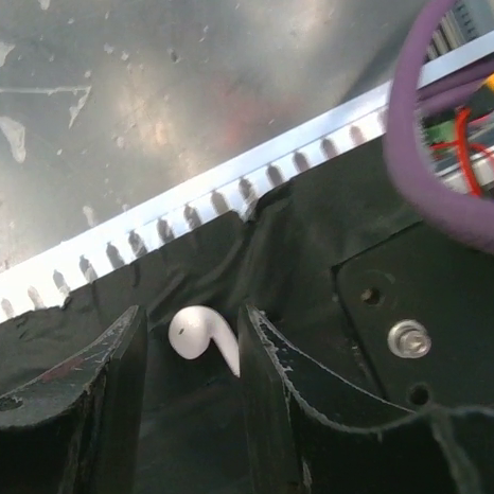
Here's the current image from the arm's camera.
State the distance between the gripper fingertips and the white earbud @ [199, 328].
Roughly 0.9 centimeters
